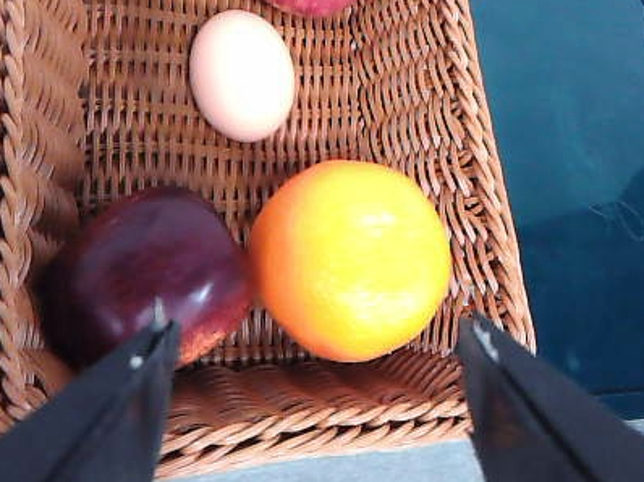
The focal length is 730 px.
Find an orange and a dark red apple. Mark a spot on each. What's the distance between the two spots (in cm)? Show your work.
Orange: pixel (348, 240), depth ≈ 25.9 cm
Dark red apple: pixel (162, 245), depth ≈ 23.5 cm
Gap across the image ≈ 6.0 cm
Depth gap = 25.9 − 23.5 = 2.4 cm
Straight-line distance = √(gap across the image² + depth gap²) = √(6.0² + 2.4²) = 6.5 cm
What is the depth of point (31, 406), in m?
0.212
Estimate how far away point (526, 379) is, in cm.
10.1
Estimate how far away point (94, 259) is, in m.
0.232
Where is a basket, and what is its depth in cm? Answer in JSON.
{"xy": [89, 118], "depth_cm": 30.3}
